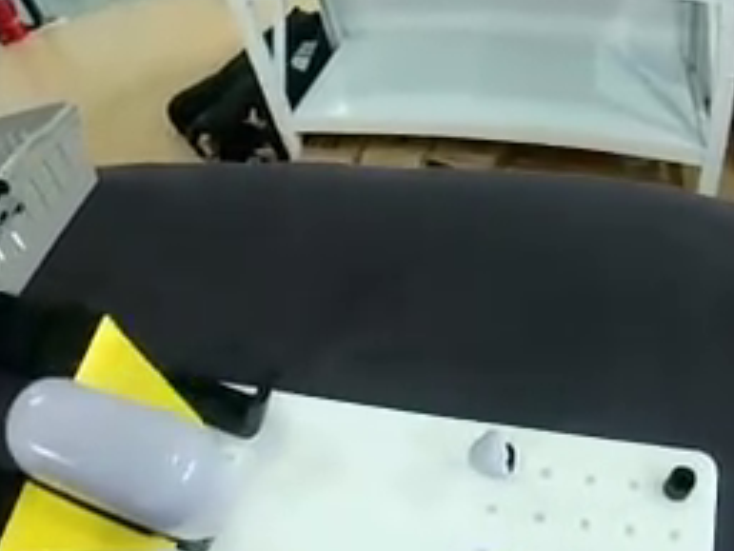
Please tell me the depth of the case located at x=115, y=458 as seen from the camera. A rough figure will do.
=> 111 mm
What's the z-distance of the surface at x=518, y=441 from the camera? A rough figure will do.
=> 249 mm
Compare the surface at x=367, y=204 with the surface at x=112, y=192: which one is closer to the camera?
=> the surface at x=367, y=204
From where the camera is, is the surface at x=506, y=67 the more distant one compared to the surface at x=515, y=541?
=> yes
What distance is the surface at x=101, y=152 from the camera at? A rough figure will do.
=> 2057 mm
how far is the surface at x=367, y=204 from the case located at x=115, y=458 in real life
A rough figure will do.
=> 291 mm
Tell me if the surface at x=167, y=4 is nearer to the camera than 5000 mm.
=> yes
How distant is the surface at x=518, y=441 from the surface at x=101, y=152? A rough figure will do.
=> 2149 mm
